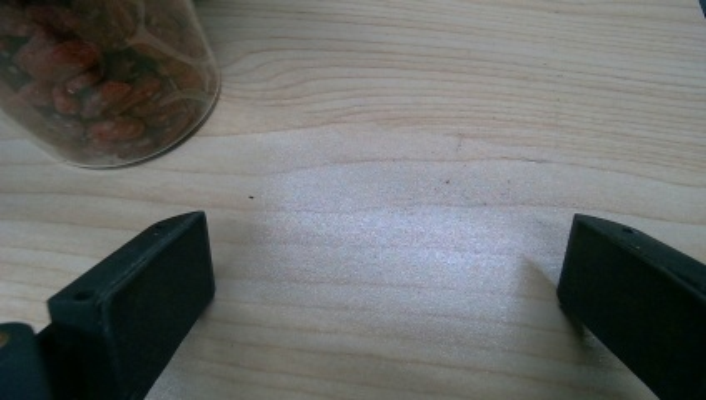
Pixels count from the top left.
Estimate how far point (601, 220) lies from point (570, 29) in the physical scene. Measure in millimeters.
around 157mm
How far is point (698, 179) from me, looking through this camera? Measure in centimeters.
around 14.9cm
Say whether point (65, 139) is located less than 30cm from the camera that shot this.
yes
